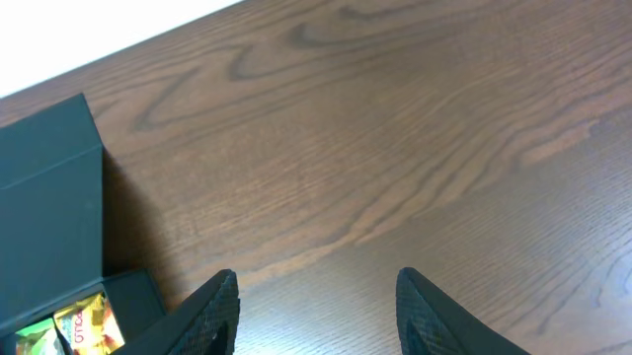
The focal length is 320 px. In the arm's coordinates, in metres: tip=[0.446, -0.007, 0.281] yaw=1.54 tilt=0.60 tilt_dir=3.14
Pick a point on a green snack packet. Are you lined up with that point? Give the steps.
Green snack packet: pixel (34, 334)
Going straight down, the gripper lands at: (318, 248)
Offset right in the image: about -0.303 m
Offset up in the image: about -0.093 m
Image right, in the arm's axes = (cos(yaw), sin(yaw)) = (cos(1.54), sin(1.54)) = (0.031, 1.000)
Image up, in the arm's axes = (-sin(yaw), cos(yaw)) = (-1.000, 0.031)
Move = offset right * image right + offset up * image up = -0.303 * (0.031, 1.000) + (-0.093) * (-1.000, 0.031) = (0.084, -0.306) m
Target = tip + move = (0.446, -0.007) + (0.084, -0.306) = (0.530, -0.313) m
Distance to move = sqrt(0.084^2 + (-0.306)^2) = 0.317 m
Lined up (within 0.02 m)? 0.317 >= 0.02, so no
